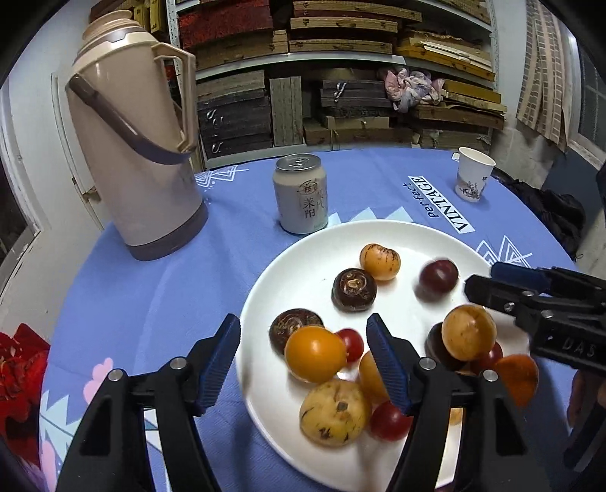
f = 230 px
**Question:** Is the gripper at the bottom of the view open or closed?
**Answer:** The gripper is open, with its two fingers spread apart.

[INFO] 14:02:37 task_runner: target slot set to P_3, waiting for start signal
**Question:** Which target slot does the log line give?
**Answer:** P_3

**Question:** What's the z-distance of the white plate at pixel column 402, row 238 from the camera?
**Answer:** ~245 millimetres

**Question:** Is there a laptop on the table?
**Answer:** No, there isn't.

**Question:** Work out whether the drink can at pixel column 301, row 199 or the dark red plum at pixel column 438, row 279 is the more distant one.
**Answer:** the drink can

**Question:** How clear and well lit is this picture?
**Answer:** The picture is fairly sharp and evenly lit, with enough light to see the table and the shelves behind it.

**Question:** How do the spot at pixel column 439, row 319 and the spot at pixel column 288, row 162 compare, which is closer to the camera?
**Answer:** the spot at pixel column 439, row 319

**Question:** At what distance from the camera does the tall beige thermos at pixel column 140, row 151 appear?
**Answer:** ~194 millimetres

